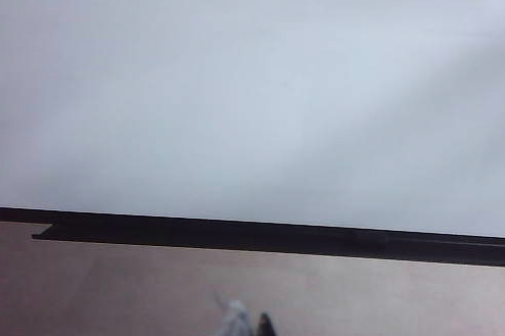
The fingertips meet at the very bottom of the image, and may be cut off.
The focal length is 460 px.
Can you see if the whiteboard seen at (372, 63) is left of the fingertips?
no
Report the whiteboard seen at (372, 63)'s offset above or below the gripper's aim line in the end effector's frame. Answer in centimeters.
down by 4.4 centimetres
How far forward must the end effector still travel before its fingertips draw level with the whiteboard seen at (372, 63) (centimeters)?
29.6 centimetres
